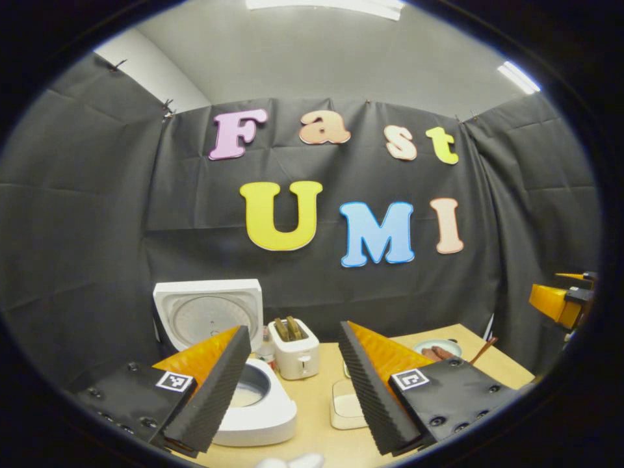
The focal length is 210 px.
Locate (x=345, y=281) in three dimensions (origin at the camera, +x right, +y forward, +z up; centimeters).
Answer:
(15.6, 92.2, -24.8)

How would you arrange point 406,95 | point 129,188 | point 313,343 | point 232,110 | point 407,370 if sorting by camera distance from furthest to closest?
point 406,95, point 232,110, point 129,188, point 313,343, point 407,370

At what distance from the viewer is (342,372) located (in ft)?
1.931

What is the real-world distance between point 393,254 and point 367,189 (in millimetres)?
367

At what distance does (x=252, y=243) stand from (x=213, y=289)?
0.505 meters

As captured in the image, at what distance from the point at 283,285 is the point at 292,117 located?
3.269ft

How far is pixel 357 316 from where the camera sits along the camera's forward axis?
914 millimetres

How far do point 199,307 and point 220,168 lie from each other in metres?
0.794

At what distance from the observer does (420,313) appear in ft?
3.014

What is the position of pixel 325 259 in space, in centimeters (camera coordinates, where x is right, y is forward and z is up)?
(6.1, 92.1, -13.0)

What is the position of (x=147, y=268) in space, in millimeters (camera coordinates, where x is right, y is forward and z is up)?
(-854, 822, -203)

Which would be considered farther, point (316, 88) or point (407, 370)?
point (316, 88)

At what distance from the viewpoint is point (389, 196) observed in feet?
3.078

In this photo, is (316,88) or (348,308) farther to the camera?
(316,88)

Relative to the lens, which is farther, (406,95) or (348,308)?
(406,95)

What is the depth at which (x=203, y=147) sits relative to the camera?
93.4 cm

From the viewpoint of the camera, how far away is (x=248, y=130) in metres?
0.966

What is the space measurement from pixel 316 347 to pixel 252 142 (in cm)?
107.4

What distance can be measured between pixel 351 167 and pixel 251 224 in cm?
55.7

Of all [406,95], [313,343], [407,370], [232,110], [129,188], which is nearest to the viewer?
[407,370]

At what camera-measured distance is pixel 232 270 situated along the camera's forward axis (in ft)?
2.915

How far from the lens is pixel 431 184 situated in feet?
3.127

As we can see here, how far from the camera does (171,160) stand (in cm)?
89.6
